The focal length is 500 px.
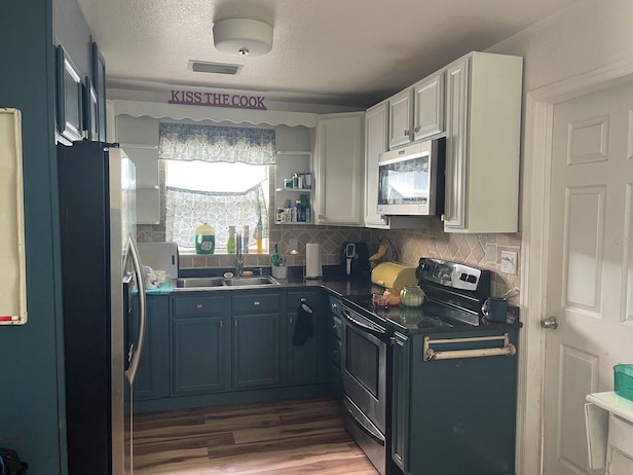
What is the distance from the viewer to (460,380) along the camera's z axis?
99.5 inches

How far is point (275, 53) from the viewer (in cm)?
304

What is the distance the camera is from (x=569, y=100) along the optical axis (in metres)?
2.39

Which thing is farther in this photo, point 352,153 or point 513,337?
point 352,153

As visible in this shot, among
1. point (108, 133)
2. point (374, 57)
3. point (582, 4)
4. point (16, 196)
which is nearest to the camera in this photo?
point (16, 196)

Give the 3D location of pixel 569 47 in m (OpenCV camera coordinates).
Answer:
(1.16, -0.87, 2.28)

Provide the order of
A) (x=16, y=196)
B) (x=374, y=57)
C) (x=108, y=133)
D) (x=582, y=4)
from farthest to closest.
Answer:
(x=108, y=133), (x=374, y=57), (x=582, y=4), (x=16, y=196)

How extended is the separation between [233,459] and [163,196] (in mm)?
2161

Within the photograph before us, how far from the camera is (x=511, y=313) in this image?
8.69ft

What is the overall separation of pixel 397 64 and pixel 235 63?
105 centimetres

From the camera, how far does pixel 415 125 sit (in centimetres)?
305

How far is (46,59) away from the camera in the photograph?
169 cm

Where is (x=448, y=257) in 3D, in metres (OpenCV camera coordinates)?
(0.88, 0.13, 3.32)

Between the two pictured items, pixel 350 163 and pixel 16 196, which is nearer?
pixel 16 196

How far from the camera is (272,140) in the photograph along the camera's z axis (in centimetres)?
431

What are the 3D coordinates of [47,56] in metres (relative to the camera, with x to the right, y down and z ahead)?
(-0.91, -0.61, 1.69)

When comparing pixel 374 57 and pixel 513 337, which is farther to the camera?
pixel 374 57

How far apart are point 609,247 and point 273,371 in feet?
8.15

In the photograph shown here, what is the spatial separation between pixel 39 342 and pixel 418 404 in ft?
5.62

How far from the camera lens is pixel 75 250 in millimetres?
1801

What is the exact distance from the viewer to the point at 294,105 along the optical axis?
4.26m

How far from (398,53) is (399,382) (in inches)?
75.9

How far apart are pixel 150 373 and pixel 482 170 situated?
8.60 feet
